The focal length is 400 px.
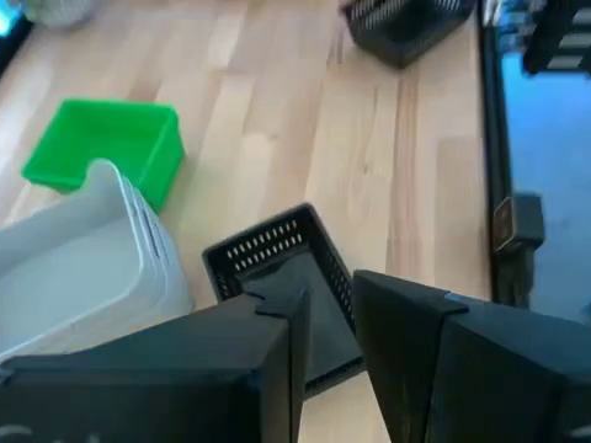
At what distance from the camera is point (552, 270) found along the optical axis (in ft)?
4.24

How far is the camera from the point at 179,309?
384 millimetres

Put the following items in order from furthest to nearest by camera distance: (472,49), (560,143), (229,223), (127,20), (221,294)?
(560,143)
(127,20)
(472,49)
(229,223)
(221,294)

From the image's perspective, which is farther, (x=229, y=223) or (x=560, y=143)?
(x=560, y=143)

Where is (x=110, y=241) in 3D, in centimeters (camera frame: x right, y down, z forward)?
(-20.6, 2.3, 43.9)

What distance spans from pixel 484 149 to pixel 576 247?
1.09 m

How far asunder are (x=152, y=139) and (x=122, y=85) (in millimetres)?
179

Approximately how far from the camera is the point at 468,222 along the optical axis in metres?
0.46

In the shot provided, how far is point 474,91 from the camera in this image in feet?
1.80

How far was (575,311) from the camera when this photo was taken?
121.6cm

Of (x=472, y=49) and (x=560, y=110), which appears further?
(x=560, y=110)

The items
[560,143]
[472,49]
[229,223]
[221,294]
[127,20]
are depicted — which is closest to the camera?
[221,294]

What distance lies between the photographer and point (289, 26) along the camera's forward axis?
0.67 meters

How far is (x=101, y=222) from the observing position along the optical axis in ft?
1.44

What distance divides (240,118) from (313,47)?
0.18 meters

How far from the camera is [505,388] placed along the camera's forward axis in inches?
1.94

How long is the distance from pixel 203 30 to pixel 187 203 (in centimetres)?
36.4

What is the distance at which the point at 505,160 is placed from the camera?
18.95 inches

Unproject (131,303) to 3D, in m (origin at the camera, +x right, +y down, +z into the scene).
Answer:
(-0.130, 0.065, 0.312)

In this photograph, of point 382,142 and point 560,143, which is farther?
point 560,143

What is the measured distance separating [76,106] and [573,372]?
1.954 ft

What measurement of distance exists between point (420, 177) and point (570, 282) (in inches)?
42.84

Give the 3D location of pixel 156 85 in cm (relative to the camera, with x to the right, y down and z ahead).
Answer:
(-22.1, -21.7, 63.1)
